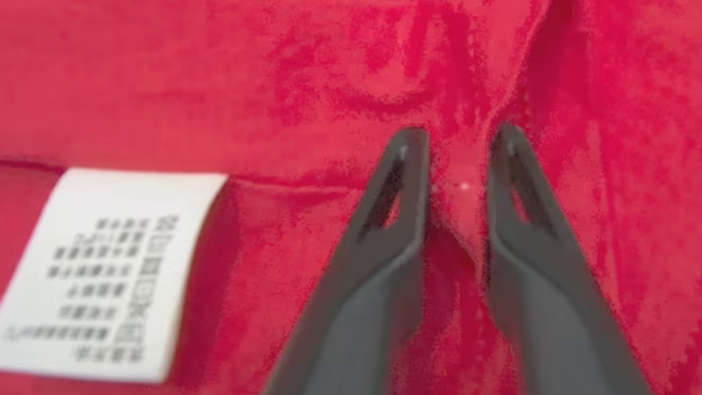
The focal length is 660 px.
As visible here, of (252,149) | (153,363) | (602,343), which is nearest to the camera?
(602,343)

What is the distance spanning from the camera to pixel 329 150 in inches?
4.24

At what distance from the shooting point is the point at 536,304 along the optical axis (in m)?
0.071

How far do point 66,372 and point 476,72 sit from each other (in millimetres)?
70

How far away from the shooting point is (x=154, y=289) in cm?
9.5

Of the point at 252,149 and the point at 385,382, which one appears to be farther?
the point at 252,149

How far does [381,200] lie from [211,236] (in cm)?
3.2

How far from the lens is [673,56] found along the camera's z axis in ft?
0.345

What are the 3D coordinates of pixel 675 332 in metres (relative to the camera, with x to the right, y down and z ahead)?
(0.046, 0.019, 0.093)

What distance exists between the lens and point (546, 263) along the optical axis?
75 millimetres

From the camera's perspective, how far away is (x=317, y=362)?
0.069 meters

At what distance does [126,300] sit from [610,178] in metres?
0.073

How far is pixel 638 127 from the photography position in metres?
0.103

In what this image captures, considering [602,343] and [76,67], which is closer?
[602,343]

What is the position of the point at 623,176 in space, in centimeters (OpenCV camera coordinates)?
(4.3, -0.3, 10.1)

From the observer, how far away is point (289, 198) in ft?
0.354

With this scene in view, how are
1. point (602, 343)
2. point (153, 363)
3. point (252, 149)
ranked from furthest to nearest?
point (252, 149) > point (153, 363) > point (602, 343)

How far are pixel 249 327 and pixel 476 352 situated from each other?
34mm

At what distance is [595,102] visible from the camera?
105 mm

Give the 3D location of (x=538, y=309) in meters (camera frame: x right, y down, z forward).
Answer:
(0.020, 0.012, 0.071)

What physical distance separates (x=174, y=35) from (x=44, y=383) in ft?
0.187

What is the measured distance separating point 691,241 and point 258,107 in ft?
0.234
